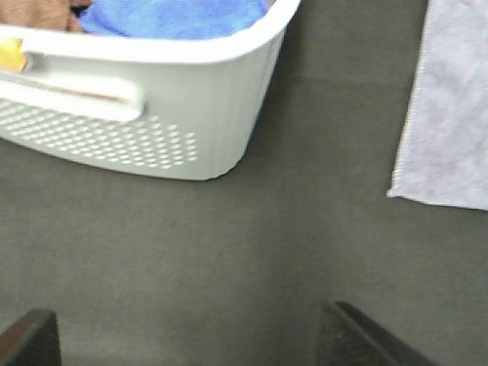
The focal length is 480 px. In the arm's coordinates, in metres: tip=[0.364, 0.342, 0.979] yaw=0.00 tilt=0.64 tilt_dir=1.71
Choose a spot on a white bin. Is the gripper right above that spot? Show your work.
White bin: at (157, 107)
Spot straight below the gripper: (210, 344)
Error right in the picture: about -0.025 m
Error up in the picture: about 0.127 m
Picture right, in the arm's axes = (cos(yaw), sin(yaw)) = (cos(0.00), sin(0.00)) = (1.000, 0.000)
Picture up, in the arm's axes = (-sin(yaw), cos(yaw)) = (0.000, 1.000)
Move = error right * picture right + error up * picture up = -0.025 * (1.000, 0.000) + 0.127 * (0.000, 1.000) = (-0.025, 0.127) m
Goal = tip + move = (0.364, 0.342) + (-0.025, 0.127) = (0.339, 0.469) m
Length of the move = sqrt((-0.025)^2 + 0.127^2) = 0.129 m
Lined up (within 0.02 m)? 0.129 >= 0.02, so no
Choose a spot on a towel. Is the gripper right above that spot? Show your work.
Towel: at (447, 160)
Spot straight below the gripper: (210, 344)
Error right in the picture: about 0.189 m
Error up in the picture: about 0.145 m
Picture right, in the arm's axes = (cos(yaw), sin(yaw)) = (cos(0.00), sin(0.00)) = (1.000, 0.000)
Picture up, in the arm's axes = (-sin(yaw), cos(yaw)) = (0.000, 1.000)
Move = error right * picture right + error up * picture up = 0.189 * (1.000, 0.000) + 0.145 * (0.000, 1.000) = (0.189, 0.145) m
Goal = tip + move = (0.364, 0.342) + (0.189, 0.145) = (0.553, 0.487) m
Length of the move = sqrt(0.189^2 + 0.145^2) = 0.238 m
Lined up (within 0.02 m)? 0.238 >= 0.02, so no
